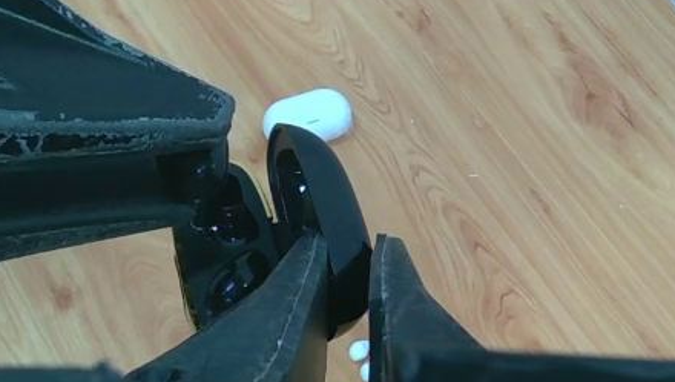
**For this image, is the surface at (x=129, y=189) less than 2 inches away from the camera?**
no

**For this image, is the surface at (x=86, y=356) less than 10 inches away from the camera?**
no

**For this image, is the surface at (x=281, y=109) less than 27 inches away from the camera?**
yes

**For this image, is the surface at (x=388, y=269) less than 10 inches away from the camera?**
yes

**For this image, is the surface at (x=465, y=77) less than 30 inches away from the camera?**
yes

